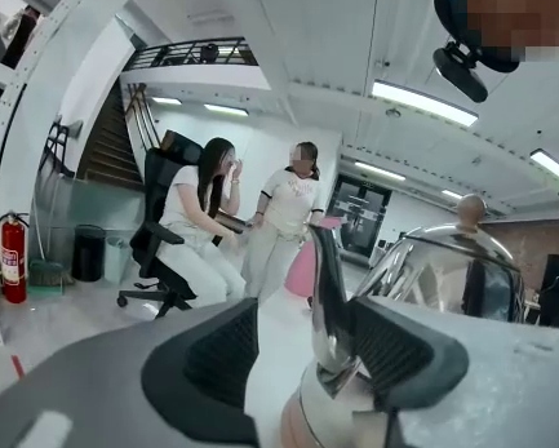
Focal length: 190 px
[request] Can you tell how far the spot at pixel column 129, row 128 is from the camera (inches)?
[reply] The range from the camera to the spot at pixel column 129, row 128 is 138.3 in.
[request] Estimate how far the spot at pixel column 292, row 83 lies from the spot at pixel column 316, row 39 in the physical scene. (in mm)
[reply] The spot at pixel column 316, row 39 and the spot at pixel column 292, row 83 are 986 mm apart.
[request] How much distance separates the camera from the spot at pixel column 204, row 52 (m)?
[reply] Looking through the camera, the spot at pixel column 204, row 52 is about 3.384 m away.
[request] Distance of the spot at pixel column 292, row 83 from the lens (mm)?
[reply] The spot at pixel column 292, row 83 lies at roughly 2509 mm from the camera.
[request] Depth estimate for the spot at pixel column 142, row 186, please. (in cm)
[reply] Relative to the camera, the spot at pixel column 142, row 186 sits at a depth of 326.7 cm.
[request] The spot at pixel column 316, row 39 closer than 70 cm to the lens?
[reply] Nope
